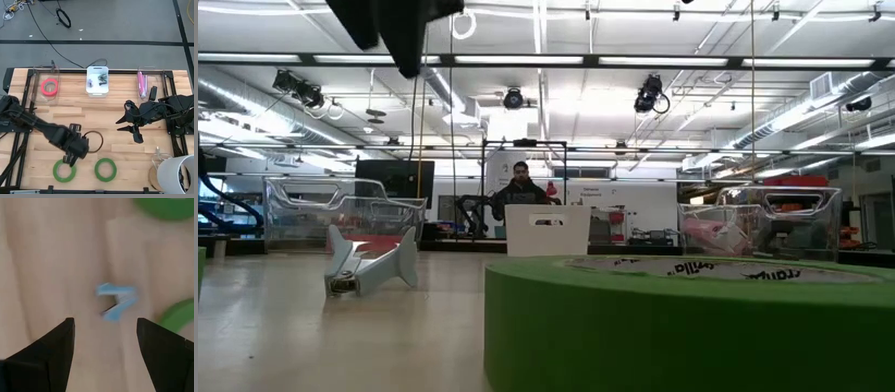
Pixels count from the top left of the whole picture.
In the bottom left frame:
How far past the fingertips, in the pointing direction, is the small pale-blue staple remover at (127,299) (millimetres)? Approximately 117 mm.
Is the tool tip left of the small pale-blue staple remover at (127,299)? yes
